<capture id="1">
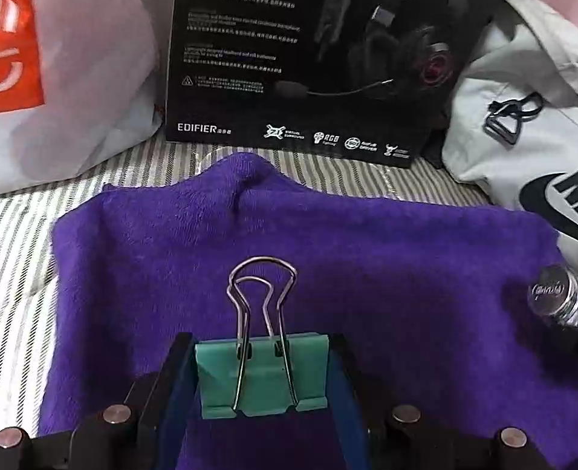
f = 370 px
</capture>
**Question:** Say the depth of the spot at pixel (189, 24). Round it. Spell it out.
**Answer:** Nineteen centimetres

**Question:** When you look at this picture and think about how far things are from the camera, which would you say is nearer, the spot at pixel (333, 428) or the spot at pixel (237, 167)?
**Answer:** The spot at pixel (333, 428)

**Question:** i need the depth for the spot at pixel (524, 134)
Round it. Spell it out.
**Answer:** Twenty-five centimetres

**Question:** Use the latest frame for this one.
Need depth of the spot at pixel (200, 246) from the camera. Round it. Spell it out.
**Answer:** Eighteen centimetres

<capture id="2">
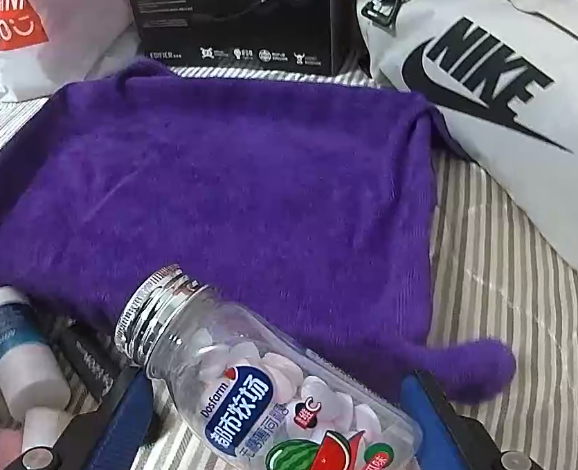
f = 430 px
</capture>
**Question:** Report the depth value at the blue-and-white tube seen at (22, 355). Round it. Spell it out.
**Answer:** Eighteen centimetres

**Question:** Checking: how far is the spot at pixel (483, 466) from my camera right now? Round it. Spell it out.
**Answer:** Seven centimetres

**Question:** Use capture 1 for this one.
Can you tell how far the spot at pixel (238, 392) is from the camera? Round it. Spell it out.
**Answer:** Eleven centimetres

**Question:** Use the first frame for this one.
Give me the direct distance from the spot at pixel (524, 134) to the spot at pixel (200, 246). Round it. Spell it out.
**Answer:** Twenty-six centimetres

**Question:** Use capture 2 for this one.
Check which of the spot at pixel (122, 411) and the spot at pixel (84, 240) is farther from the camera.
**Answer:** The spot at pixel (84, 240)

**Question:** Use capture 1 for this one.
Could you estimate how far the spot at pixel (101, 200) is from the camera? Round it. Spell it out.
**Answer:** Seventeen centimetres

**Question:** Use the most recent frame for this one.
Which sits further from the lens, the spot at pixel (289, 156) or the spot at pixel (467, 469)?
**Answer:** The spot at pixel (289, 156)

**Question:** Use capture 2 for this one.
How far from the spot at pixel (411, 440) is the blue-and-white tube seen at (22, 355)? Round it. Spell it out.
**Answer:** Eighteen centimetres

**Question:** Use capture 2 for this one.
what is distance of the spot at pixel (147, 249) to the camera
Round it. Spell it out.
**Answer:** Twenty-five centimetres

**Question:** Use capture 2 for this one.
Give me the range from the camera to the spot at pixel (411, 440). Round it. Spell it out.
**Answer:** Nine centimetres

